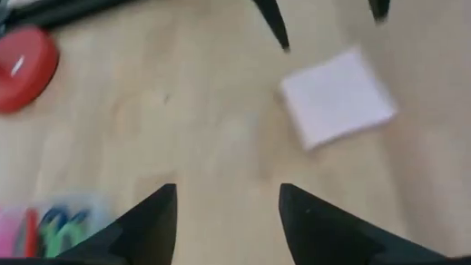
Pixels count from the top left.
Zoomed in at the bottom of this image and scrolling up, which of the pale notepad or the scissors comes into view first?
the scissors

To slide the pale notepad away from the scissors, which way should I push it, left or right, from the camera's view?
right

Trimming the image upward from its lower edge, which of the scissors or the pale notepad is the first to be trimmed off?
the scissors

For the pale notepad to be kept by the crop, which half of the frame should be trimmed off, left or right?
left

